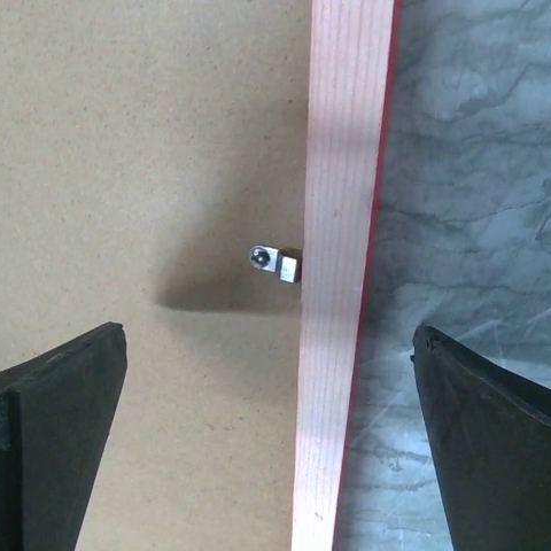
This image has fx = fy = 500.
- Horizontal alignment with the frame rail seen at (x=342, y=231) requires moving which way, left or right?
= right
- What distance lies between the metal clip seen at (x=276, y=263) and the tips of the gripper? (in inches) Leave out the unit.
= 0.9
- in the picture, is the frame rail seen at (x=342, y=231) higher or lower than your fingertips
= higher
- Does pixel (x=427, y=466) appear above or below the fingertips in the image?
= below
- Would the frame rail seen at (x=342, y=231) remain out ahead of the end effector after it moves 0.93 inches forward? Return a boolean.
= false
